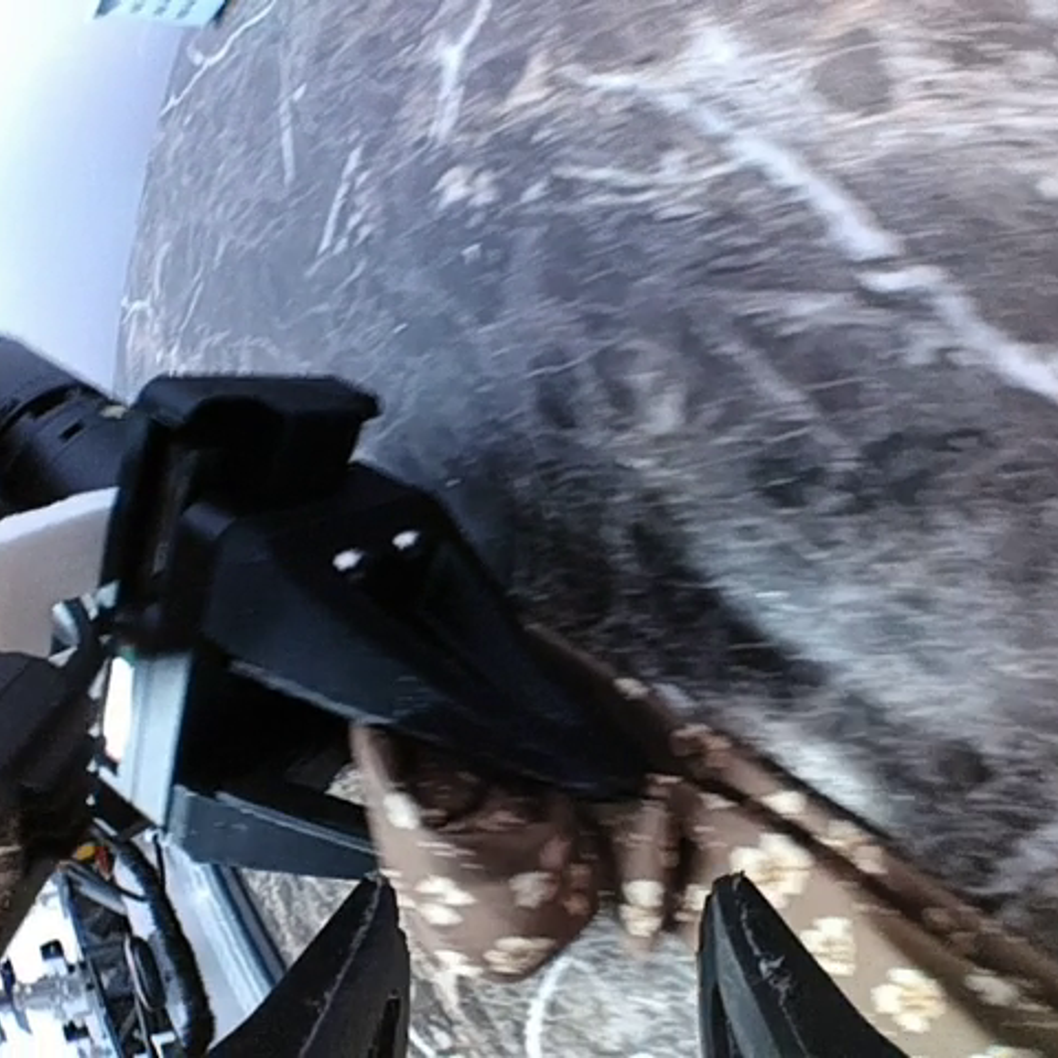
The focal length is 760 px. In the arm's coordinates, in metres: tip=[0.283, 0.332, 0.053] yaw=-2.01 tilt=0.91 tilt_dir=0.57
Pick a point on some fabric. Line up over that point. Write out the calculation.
Fabric: at (505, 865)
Where the gripper would land: (719, 832)
Offset right in the image ≈ -0.017 m
Offset up in the image ≈ 0.000 m
Image right, in the arm's axes = (cos(yaw), sin(yaw)) = (cos(-2.01), sin(-2.01)) = (-0.425, -0.905)
Image up, in the arm's axes = (-sin(yaw), cos(yaw)) = (0.905, -0.425)
Move = offset right * image right + offset up * image up = -0.017 * (-0.425, -0.905) + 0.000 * (0.905, -0.425) = (0.007, 0.015) m
Goal = tip + move = (0.283, 0.332) + (0.007, 0.015) = (0.290, 0.347) m
Distance to move = sqrt(0.007^2 + 0.015^2) = 0.017 m
Lined up already (within 0.02 m)? 0.017 < 0.02, so yes
